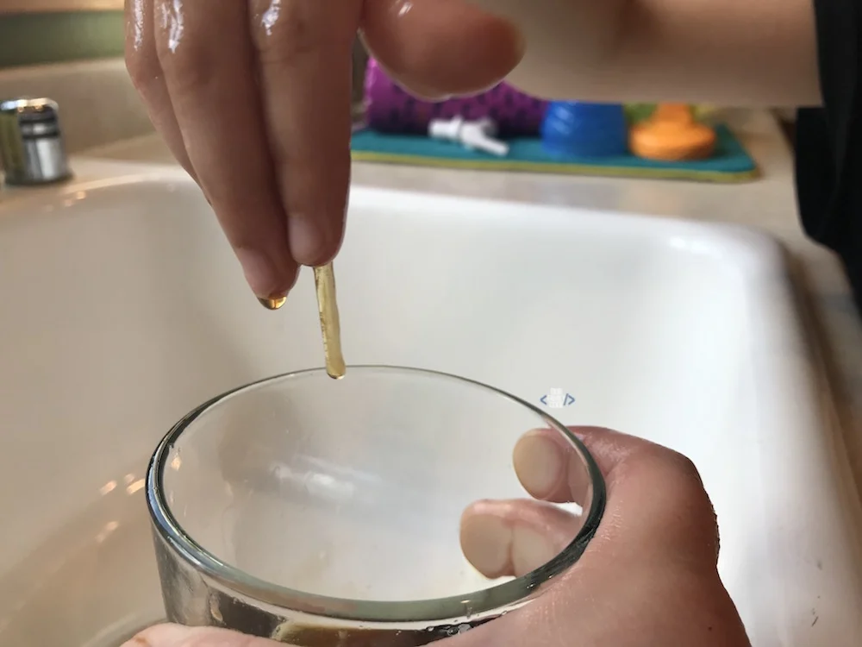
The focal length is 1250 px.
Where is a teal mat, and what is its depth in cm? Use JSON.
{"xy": [547, 163], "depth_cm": 92.1}
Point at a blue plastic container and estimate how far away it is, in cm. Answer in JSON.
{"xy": [584, 129], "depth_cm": 93.8}
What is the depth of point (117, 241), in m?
0.79
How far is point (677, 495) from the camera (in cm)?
45.4
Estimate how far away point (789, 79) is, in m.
0.69
